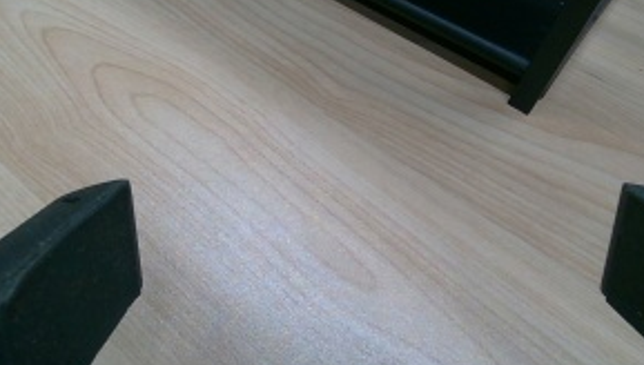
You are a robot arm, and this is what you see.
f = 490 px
If you stretched a string from pixel (362,254) straight to pixel (535,216), how long would it be? Round it.
Straight line: 8 centimetres.
What's the camera depth reading for pixel (362,254)? Round it.
It's roughly 18 centimetres from the lens.
i need the depth for pixel (241,145)
Round it.
Depth: 20 centimetres.
